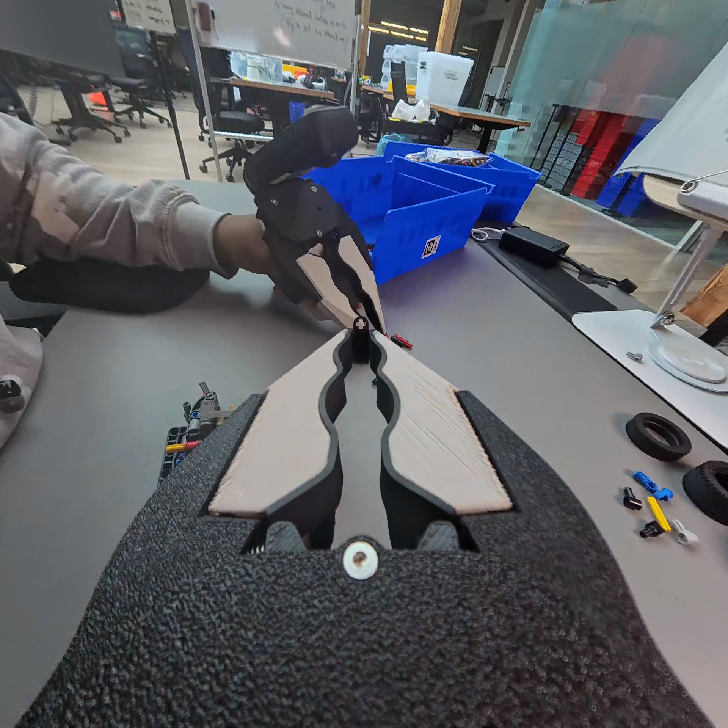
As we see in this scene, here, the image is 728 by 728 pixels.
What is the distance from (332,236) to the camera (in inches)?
11.48

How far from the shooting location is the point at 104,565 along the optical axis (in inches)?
6.39

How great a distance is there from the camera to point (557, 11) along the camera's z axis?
4190mm

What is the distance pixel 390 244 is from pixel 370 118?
18.209 feet

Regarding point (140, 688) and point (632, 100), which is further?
point (632, 100)

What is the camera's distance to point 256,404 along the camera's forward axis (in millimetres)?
91

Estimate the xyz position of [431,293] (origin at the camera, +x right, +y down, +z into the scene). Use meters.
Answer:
(0.093, -0.097, 0.422)

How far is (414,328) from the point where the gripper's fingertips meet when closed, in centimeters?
21.3

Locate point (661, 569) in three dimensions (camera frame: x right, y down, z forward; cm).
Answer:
(19.0, 13.1, 19.5)

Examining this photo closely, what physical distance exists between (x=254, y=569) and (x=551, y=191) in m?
5.798

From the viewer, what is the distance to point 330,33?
1.836 m

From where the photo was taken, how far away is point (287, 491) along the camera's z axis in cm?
6.7

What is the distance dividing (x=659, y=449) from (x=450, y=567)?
1.012 feet

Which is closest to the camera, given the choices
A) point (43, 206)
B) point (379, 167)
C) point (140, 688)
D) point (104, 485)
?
point (140, 688)

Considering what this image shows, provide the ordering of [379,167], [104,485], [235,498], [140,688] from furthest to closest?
[379,167], [104,485], [235,498], [140,688]

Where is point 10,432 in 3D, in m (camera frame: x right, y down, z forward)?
(-0.236, 0.046, 0.203)

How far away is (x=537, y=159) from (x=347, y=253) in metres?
6.060

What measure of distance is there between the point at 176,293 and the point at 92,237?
0.092 m

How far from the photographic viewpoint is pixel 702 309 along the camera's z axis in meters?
1.896

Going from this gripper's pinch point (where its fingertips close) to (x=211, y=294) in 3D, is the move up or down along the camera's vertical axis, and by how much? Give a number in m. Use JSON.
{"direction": "up", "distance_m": 0.067}

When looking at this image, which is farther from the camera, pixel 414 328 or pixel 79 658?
pixel 414 328

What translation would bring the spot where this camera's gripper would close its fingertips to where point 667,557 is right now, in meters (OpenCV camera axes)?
(0.200, 0.142, 0.048)

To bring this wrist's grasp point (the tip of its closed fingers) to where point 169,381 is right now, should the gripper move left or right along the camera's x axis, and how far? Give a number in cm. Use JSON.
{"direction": "left", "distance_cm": 16.3}

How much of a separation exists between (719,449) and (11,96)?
170.39 inches

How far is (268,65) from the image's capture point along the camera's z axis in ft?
7.367

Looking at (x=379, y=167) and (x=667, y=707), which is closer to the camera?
(x=667, y=707)

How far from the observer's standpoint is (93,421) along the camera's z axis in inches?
8.75
